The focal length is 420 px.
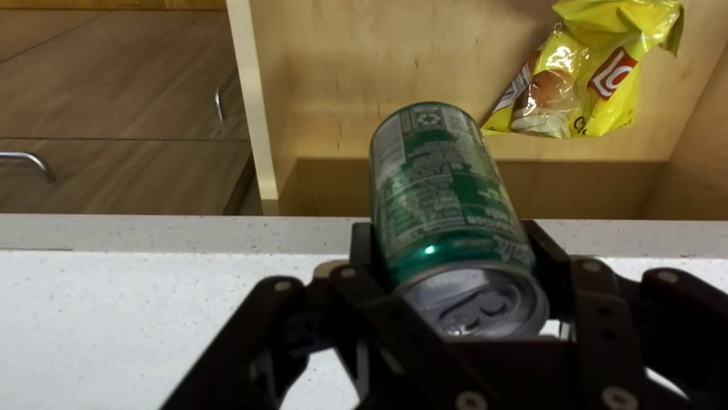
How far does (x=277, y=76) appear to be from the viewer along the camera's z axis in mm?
304

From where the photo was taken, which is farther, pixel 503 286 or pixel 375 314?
pixel 503 286

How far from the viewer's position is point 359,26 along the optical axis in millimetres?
312

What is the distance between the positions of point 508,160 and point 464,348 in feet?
1.01

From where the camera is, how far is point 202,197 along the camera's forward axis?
13.44 inches

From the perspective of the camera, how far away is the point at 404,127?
17.1 centimetres

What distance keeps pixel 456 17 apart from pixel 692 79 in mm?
193

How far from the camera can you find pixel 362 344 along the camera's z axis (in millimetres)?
102

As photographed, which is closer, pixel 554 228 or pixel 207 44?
pixel 554 228

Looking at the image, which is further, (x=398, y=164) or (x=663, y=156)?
(x=663, y=156)

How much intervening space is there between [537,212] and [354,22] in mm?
246

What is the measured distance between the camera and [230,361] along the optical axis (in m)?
0.09

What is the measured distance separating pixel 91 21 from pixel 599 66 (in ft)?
2.99

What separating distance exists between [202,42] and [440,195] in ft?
2.25

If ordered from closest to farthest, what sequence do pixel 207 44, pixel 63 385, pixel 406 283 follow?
pixel 406 283 < pixel 63 385 < pixel 207 44

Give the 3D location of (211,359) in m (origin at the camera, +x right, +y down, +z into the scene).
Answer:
(-0.033, 0.033, 0.090)

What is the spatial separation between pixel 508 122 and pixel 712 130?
161 millimetres

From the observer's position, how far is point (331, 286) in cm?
11.9

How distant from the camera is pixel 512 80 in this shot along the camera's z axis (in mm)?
328

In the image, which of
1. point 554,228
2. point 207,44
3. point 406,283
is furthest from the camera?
point 207,44

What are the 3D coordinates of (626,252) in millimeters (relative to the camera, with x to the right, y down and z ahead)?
(152, 28, 245)

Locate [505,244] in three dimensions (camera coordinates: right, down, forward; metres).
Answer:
(0.042, 0.012, 0.127)

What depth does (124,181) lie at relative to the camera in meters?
0.36
